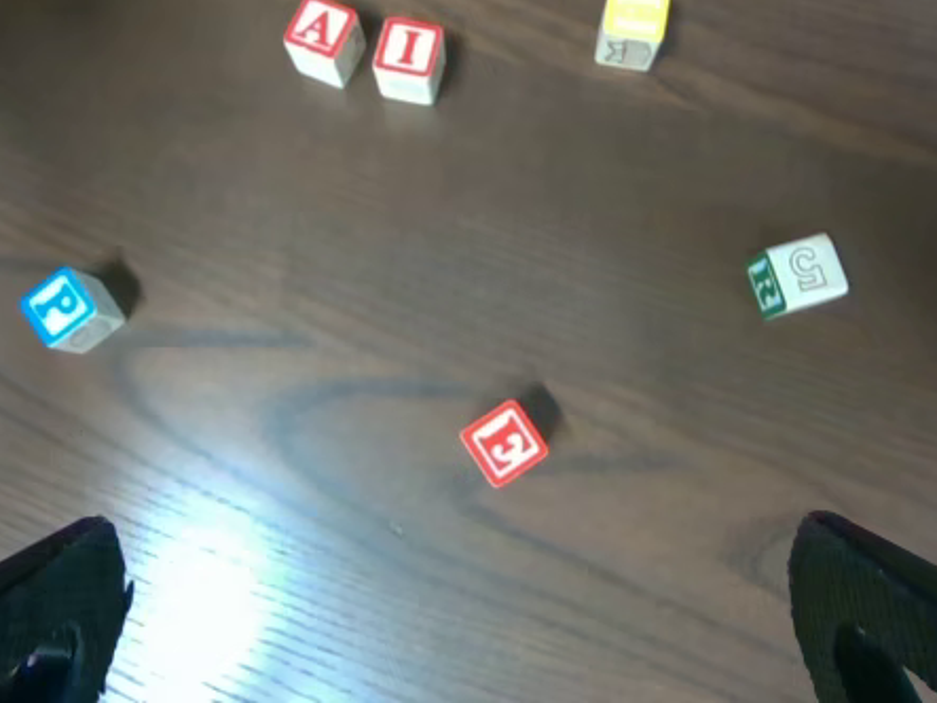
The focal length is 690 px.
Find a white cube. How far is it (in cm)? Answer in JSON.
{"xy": [407, 60], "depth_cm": 34.5}
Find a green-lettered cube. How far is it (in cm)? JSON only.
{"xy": [798, 278], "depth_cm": 31.8}
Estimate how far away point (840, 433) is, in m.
0.333
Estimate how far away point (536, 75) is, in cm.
37.4
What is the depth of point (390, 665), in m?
0.326
